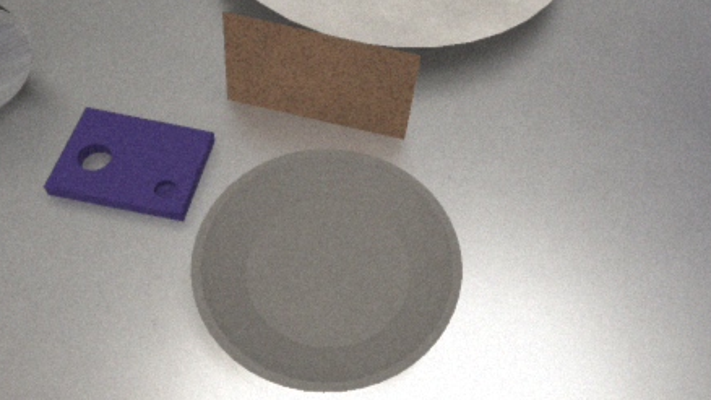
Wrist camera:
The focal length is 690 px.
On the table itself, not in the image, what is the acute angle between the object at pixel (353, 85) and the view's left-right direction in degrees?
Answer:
13
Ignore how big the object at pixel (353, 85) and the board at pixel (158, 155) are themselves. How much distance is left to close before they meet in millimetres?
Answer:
30
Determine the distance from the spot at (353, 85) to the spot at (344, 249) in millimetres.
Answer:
92
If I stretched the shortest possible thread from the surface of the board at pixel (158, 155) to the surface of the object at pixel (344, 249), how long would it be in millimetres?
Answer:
17
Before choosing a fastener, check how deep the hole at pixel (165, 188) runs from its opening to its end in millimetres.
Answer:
4
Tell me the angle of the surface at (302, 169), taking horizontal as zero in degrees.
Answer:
31
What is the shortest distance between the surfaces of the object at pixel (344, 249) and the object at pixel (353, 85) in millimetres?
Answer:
30
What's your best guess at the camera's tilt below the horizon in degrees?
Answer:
58
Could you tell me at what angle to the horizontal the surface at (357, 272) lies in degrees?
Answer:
0
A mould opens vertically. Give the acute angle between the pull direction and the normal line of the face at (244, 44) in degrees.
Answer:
79
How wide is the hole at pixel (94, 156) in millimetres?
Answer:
17
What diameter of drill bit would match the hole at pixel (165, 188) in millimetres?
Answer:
11
